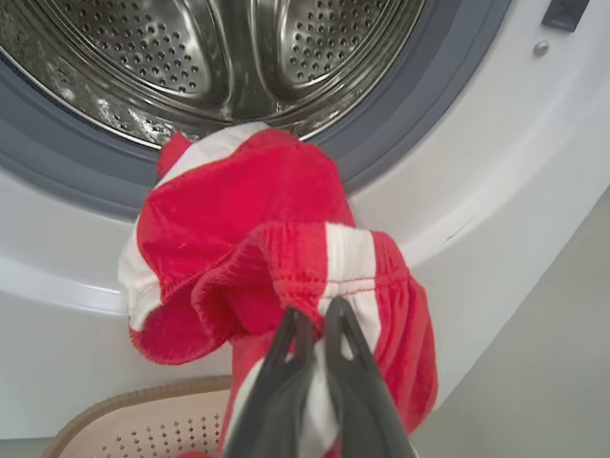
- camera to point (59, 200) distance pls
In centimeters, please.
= 25.4
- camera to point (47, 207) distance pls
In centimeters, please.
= 25.6
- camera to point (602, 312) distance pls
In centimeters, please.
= 71.1
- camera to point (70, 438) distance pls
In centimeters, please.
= 30.3
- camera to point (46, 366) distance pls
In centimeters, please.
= 32.1
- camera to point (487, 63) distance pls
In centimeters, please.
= 23.1
